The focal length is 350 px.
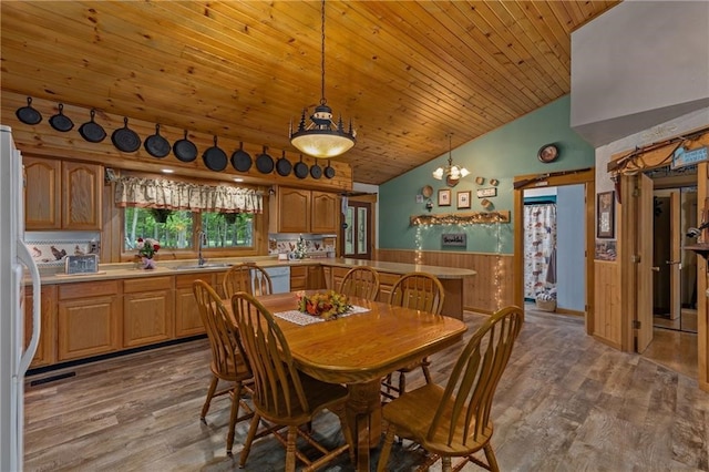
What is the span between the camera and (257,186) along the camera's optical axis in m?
5.13

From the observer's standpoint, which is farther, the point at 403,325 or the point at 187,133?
the point at 187,133

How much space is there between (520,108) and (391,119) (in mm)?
1920

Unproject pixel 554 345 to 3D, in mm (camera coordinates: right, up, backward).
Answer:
(2294, -1252, -4012)

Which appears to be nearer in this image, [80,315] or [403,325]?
[403,325]

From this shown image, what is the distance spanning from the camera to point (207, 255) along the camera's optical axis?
469 centimetres

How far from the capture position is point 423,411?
1.64m

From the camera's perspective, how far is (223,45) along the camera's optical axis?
9.71 feet

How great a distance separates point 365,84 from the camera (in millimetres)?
3863

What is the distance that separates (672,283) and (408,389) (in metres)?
4.62

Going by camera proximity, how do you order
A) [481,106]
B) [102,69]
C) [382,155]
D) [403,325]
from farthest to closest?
[382,155] → [481,106] → [102,69] → [403,325]

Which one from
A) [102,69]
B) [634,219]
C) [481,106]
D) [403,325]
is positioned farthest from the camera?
[481,106]

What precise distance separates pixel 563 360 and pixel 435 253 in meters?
2.98

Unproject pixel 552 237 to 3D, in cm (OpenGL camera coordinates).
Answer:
(346, -3, -611)

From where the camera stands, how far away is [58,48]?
266 centimetres

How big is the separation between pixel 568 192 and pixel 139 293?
240 inches

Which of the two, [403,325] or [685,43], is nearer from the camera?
[403,325]

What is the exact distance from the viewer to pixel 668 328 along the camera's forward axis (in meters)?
4.71

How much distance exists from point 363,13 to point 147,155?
2.62 meters

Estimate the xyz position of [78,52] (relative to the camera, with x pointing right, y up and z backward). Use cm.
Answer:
(-216, 143, -273)

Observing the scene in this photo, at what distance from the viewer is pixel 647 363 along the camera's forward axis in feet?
11.2

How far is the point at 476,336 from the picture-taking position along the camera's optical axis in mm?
1325

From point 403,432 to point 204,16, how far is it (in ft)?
10.1
